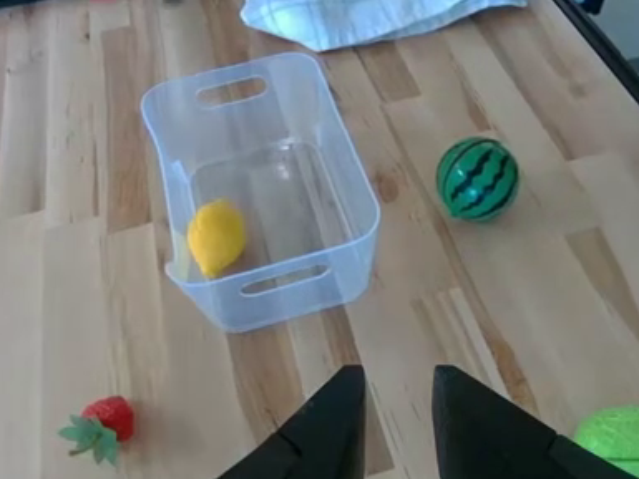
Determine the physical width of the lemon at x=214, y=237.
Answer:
about 4.6 cm
